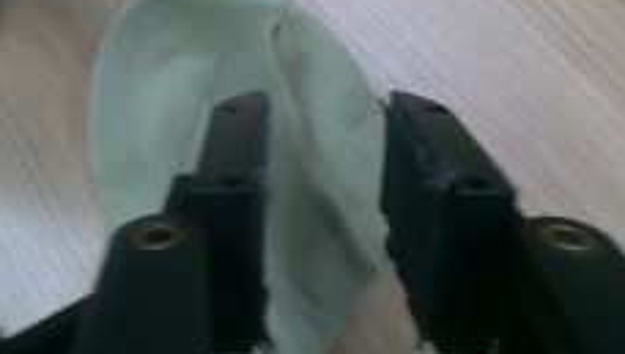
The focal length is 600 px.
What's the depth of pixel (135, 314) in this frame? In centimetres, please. Approx. 6.0 centimetres
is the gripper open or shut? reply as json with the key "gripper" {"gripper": "open"}
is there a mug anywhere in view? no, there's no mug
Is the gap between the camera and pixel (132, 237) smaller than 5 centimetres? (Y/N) N
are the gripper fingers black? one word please yes
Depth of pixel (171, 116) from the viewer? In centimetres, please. Approx. 15.1 centimetres
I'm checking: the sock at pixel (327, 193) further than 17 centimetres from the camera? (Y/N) N
